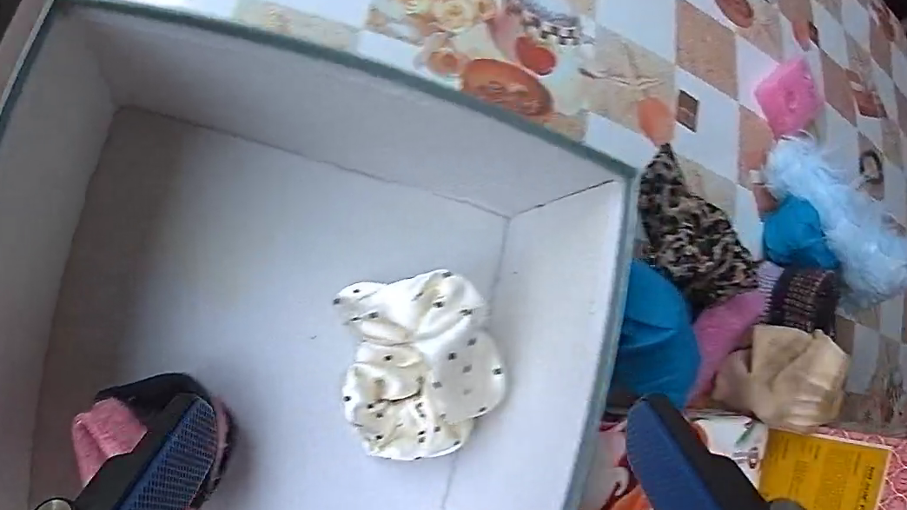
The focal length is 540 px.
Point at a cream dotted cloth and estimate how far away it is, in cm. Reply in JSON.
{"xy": [420, 365], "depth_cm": 20.8}
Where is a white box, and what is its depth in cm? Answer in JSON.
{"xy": [25, 200], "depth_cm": 14.5}
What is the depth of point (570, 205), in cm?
21.0
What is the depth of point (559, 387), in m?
0.182
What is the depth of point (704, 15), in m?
0.329
